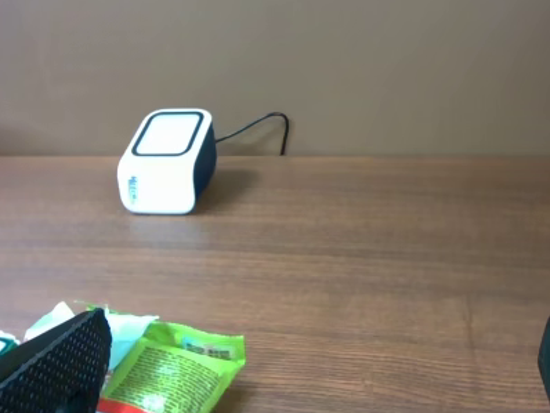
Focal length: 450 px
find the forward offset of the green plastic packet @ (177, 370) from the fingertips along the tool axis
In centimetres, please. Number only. 11.9
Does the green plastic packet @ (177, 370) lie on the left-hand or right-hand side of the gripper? left
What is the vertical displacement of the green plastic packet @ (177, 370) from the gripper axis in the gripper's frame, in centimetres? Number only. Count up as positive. -14.8
